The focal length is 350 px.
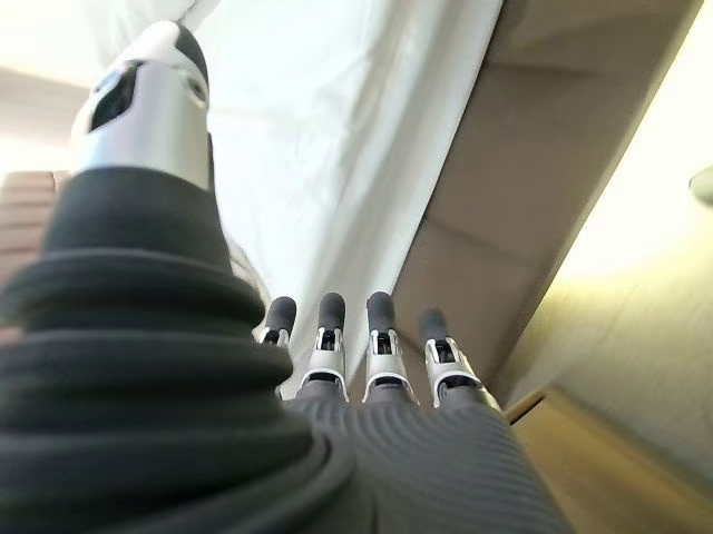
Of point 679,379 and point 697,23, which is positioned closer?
point 697,23

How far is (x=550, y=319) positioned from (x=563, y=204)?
0.258 metres

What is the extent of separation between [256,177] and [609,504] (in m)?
0.597

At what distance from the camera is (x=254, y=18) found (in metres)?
0.557

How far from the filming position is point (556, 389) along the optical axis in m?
0.565

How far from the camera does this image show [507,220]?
1.445ft

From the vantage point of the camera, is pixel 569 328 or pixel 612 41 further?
pixel 569 328

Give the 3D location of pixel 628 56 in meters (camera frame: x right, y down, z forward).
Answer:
(0.295, -0.191, 0.356)

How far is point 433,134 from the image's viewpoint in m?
0.469

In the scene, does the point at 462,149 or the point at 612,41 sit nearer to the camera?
the point at 612,41

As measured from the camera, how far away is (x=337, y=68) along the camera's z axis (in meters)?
0.425

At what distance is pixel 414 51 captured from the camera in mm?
412

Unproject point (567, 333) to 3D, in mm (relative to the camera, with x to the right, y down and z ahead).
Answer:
(368, 136, 558)

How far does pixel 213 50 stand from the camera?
0.667 m

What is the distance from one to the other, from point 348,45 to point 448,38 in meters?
0.120

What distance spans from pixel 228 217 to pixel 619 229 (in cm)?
61.7

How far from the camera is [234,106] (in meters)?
0.613

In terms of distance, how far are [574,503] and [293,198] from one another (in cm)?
47.1

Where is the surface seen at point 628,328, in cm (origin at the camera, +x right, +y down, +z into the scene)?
(41.8, 11.6, 50.4)

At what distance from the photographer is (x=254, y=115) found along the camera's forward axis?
1.843 ft

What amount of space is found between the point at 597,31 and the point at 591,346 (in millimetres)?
424
